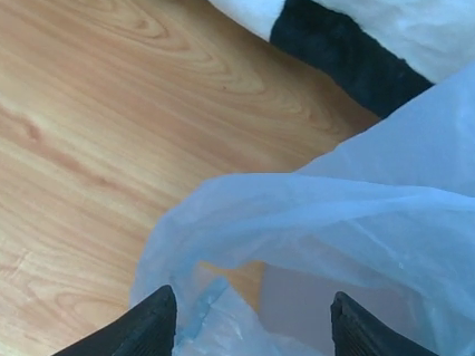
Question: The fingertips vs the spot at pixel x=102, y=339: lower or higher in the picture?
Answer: higher

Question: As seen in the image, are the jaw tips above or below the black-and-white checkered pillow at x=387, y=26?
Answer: below

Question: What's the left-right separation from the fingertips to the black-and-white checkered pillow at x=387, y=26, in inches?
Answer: 3.1 inches right

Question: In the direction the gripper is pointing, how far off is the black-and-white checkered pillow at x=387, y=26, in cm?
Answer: 20.4 centimeters

